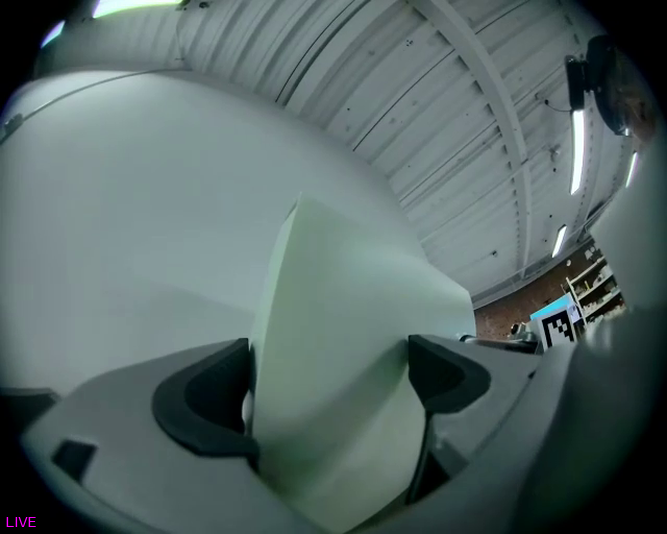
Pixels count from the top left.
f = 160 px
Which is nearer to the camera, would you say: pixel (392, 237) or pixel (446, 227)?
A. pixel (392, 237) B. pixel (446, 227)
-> A
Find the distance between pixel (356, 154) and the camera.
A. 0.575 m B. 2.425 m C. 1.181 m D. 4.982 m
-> C
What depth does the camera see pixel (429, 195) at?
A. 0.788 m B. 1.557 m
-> B
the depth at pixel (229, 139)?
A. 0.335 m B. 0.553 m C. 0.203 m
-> A
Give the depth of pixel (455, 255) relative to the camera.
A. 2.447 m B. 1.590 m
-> A
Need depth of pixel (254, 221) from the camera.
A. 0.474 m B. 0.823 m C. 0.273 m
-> C
